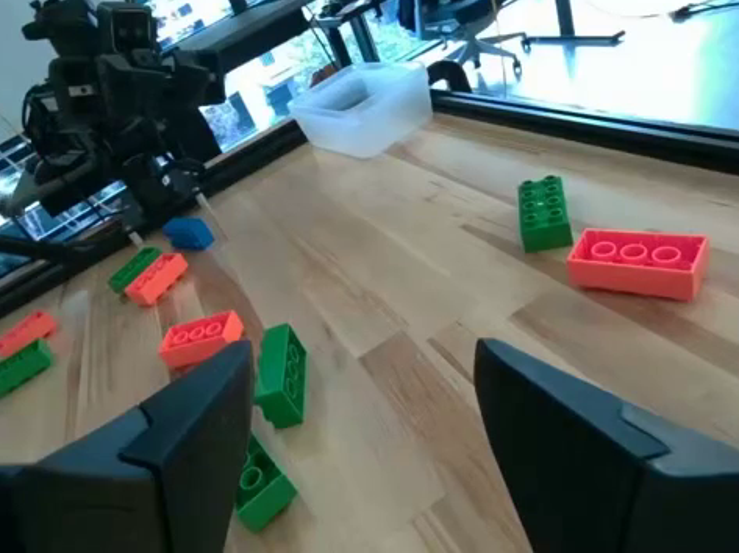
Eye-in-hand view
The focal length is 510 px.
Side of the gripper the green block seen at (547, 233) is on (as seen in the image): right
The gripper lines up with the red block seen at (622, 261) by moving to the right.
